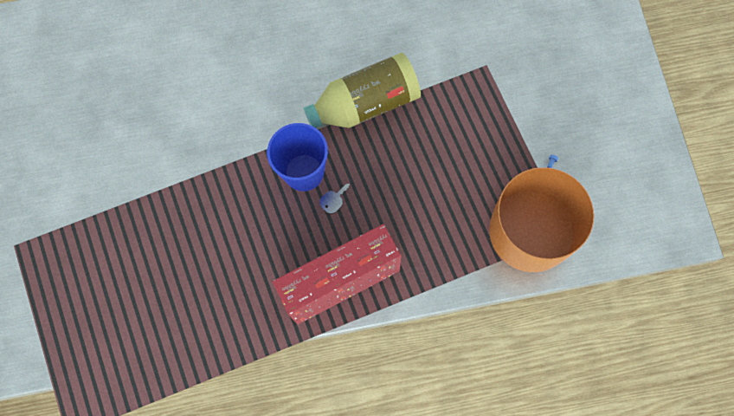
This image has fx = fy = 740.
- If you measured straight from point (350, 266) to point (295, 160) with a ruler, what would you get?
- Approximately 19.6 centimetres.
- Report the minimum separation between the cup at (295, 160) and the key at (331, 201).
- Approximately 1.5 centimetres.
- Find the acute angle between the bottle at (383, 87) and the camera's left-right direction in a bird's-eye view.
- Approximately 24°.
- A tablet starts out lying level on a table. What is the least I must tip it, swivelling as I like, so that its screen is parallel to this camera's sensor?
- Approximately 16°.
